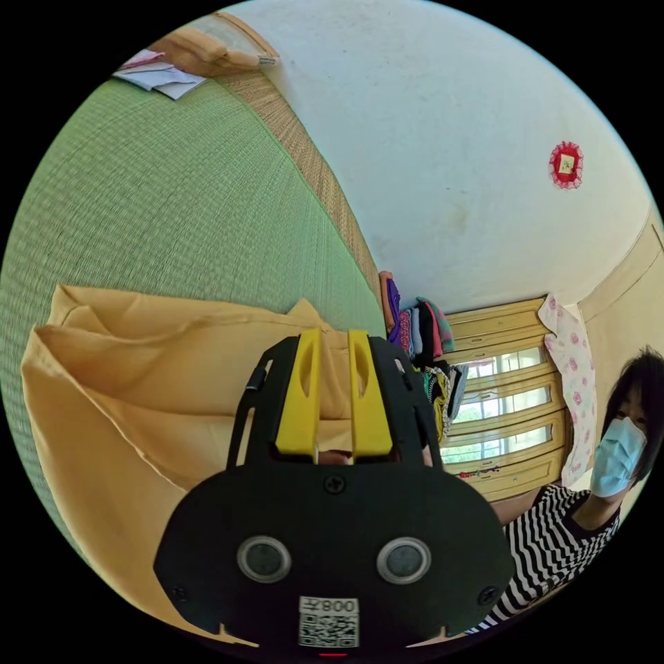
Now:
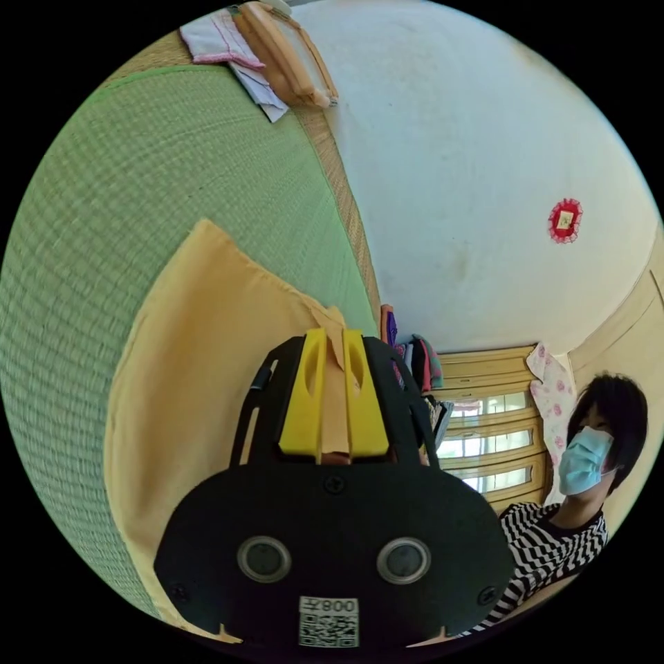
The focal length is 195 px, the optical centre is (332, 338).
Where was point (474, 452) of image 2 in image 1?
[493, 413]
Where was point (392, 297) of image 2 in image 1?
[389, 262]
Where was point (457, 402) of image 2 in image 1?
[471, 363]
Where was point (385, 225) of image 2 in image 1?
[367, 185]
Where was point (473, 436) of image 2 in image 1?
[490, 397]
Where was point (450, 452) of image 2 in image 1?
[470, 415]
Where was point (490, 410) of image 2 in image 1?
[505, 368]
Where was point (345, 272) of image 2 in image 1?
[322, 246]
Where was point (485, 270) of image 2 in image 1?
[486, 221]
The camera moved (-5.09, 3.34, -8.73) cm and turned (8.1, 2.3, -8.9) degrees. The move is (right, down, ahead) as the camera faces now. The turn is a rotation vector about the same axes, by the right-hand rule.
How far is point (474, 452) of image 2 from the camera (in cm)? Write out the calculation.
In image 1: (493, 413)
Lens distortion: too large to triangulate
Depth ≈ 175.7 cm
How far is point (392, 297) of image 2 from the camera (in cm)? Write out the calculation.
In image 1: (389, 262)
Lens distortion: small
Corrected for the turn = (389, 262) rotated by (-8.1, -2.3, 8.9) degrees = (387, 301)
Shift in x = 387 - 392 = -5 px, too small to triangulate
Depth ≈ 143.9 cm
